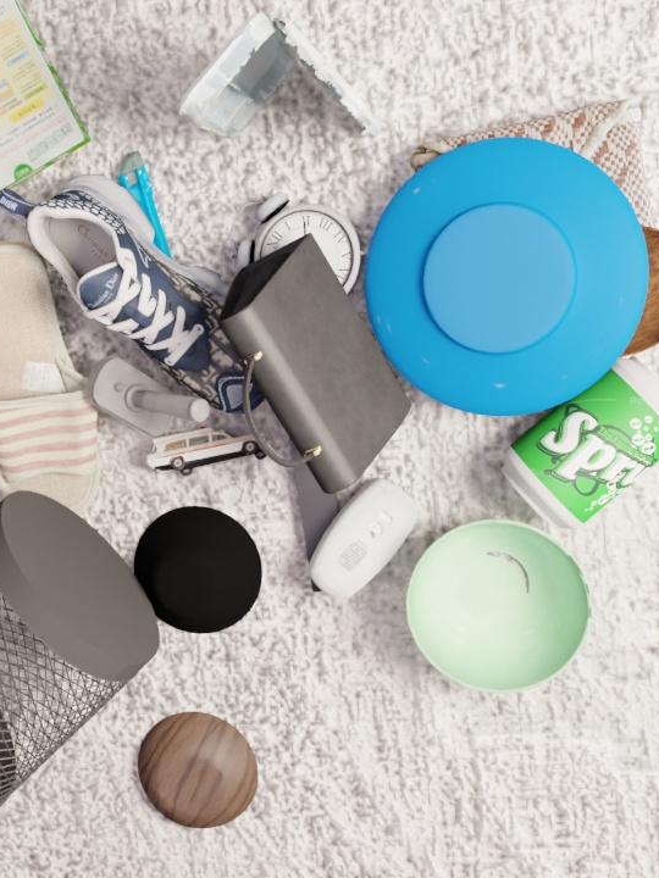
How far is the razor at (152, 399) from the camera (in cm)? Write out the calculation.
Opposite edges: (92, 369), (203, 424)
Real size parallel to the image plane ≈ 10.7 cm
Size in the image = √((203 − 92)² + (424 − 369)²) = 124 px
Focal length ≈ 1120 px
Distance = focal length × real size / size in the image = 1120 × 10.7 / 124 = 96.6 cm
